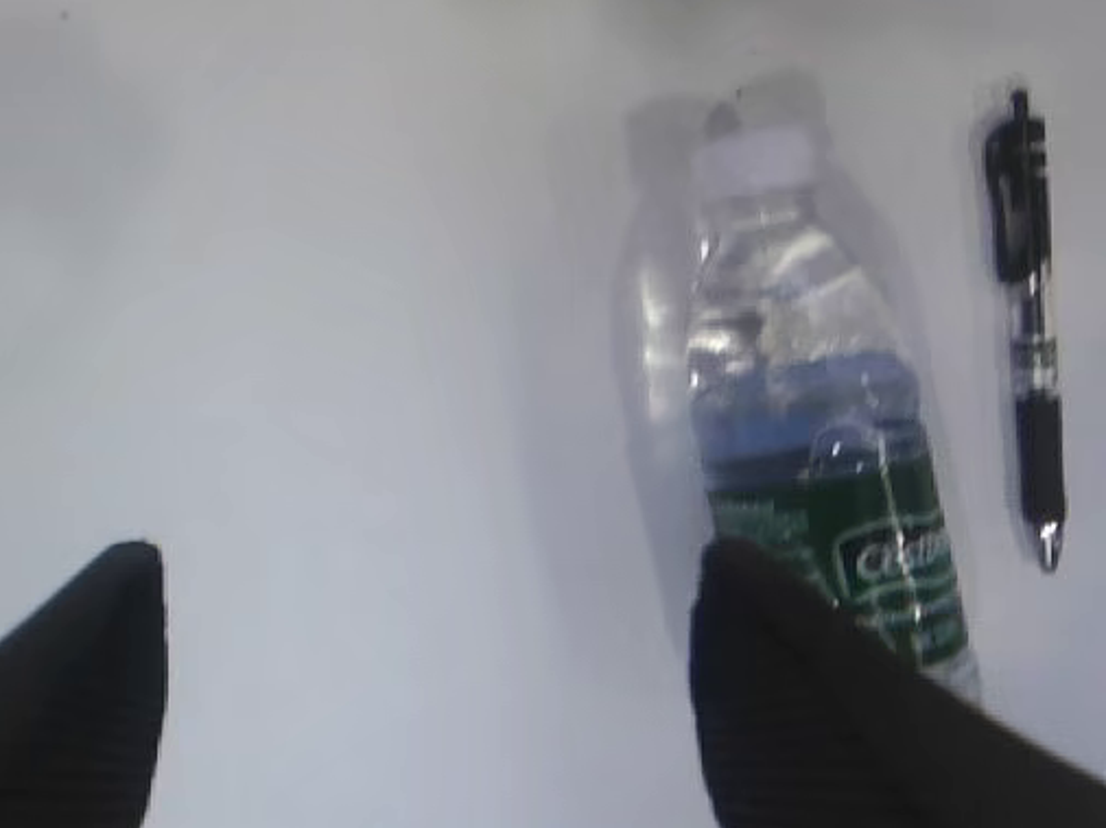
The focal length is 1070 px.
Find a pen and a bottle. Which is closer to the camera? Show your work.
Pen: pixel (1015, 149), depth: about 31.8 cm
Bottle: pixel (803, 381), depth: about 28.1 cm
Depths: 28.1 < 31.8
Closer: bottle
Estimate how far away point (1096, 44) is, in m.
0.323
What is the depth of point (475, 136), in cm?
33.4
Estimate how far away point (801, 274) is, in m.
0.288
